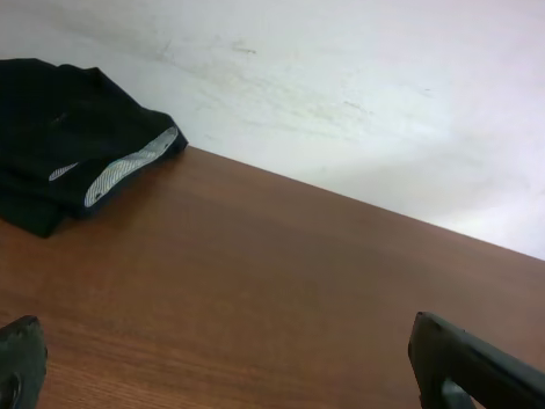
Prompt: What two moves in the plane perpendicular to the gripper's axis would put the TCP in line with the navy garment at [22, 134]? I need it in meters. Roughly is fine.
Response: left: 0.22 m, down: 0.04 m

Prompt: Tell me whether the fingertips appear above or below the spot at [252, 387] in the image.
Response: above

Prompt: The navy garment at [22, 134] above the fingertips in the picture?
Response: yes

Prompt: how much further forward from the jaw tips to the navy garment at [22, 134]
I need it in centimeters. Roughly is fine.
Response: 31 cm

